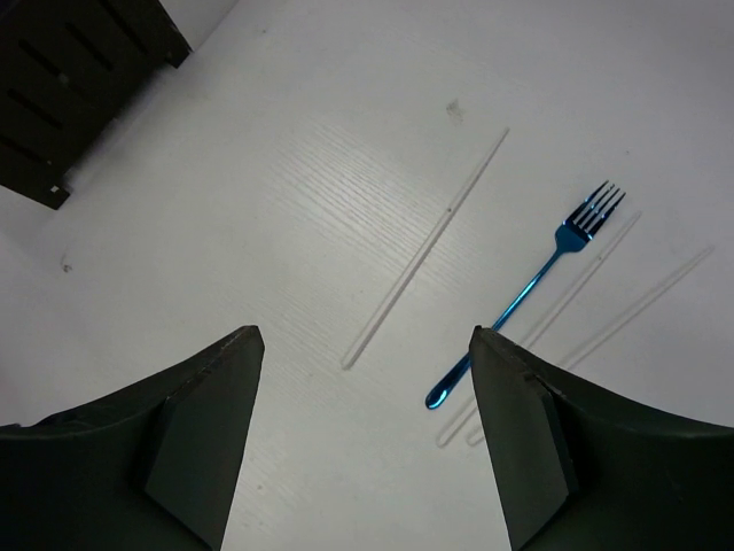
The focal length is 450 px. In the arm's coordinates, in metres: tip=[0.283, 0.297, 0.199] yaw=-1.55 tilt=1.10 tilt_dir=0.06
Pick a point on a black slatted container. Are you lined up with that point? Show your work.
Black slatted container: pixel (77, 57)
Going straight down, the gripper lands at: (391, 364)
Error right in the picture: about -0.225 m
Error up in the picture: about 0.222 m
Picture right, in the arm's axes = (cos(yaw), sin(yaw)) = (cos(-1.55), sin(-1.55)) = (0.021, -1.000)
Picture up, in the arm's axes = (-sin(yaw), cos(yaw)) = (1.000, 0.021)
Move = error right * picture right + error up * picture up = -0.225 * (0.021, -1.000) + 0.222 * (1.000, 0.021) = (0.217, 0.230) m
Goal = tip + move = (0.283, 0.297) + (0.217, 0.230) = (0.500, 0.527) m
Distance to move = sqrt(0.217^2 + 0.230^2) = 0.316 m
Lined up (within 0.02 m)? 0.316 >= 0.02, so no
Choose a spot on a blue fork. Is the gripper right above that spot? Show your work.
Blue fork: pixel (579, 229)
Going straight down, the gripper lands at: (391, 364)
Error right in the picture: about 0.145 m
Error up in the picture: about 0.098 m
Picture right, in the arm's axes = (cos(yaw), sin(yaw)) = (cos(-1.55), sin(-1.55)) = (0.021, -1.000)
Picture up, in the arm's axes = (-sin(yaw), cos(yaw)) = (1.000, 0.021)
Move = error right * picture right + error up * picture up = 0.145 * (0.021, -1.000) + 0.098 * (1.000, 0.021) = (0.101, -0.143) m
Goal = tip + move = (0.283, 0.297) + (0.101, -0.143) = (0.384, 0.154) m
Distance to move = sqrt(0.101^2 + (-0.143)^2) = 0.175 m
Lined up (within 0.02 m)? 0.175 >= 0.02, so no
